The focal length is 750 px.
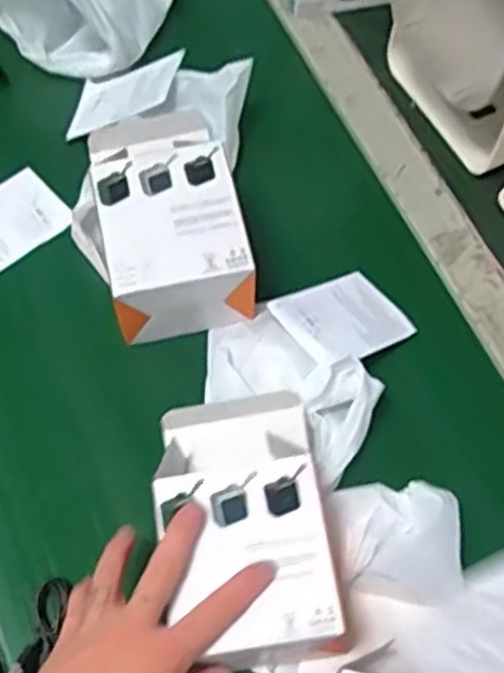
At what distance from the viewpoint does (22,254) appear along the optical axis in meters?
0.619

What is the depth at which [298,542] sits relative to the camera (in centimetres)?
41.2

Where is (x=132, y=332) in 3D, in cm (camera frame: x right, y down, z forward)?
(-8.6, -0.1, 54.7)

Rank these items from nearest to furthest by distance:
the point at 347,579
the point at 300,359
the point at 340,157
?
the point at 347,579, the point at 300,359, the point at 340,157

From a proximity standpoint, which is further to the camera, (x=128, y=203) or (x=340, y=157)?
(x=340, y=157)

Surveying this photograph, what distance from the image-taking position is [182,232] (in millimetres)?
542

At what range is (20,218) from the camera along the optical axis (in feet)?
2.093

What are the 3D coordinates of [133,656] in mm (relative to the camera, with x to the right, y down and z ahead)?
(-60, 161, 352)

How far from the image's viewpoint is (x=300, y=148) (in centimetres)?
90.0

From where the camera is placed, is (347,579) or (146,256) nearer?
(347,579)

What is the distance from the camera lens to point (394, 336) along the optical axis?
56.4 centimetres

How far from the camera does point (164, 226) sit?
0.543 meters

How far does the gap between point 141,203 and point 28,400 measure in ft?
0.526

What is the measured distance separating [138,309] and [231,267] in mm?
70

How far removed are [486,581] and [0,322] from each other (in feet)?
1.342

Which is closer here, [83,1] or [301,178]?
[83,1]

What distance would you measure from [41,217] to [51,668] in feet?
1.268

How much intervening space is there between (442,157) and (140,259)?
0.931ft

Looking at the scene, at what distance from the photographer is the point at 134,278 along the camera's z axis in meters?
0.521

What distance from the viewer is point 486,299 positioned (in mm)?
591

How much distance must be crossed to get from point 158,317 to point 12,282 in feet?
0.443

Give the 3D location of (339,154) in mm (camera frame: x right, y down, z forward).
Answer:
(94, -188, 899)

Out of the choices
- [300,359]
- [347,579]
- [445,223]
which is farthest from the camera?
[445,223]
